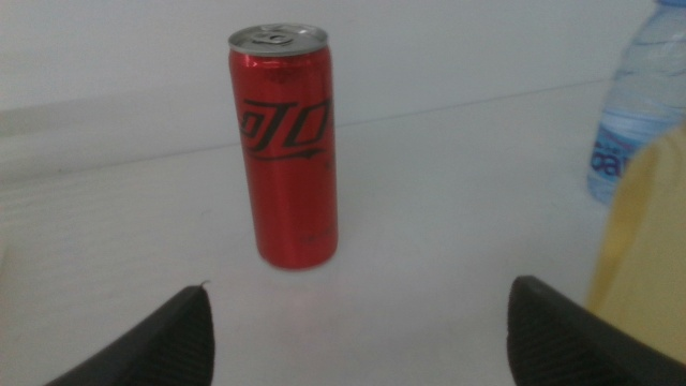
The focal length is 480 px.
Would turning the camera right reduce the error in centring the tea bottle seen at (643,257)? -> Yes
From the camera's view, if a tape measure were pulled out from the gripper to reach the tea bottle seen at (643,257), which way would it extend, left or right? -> Right
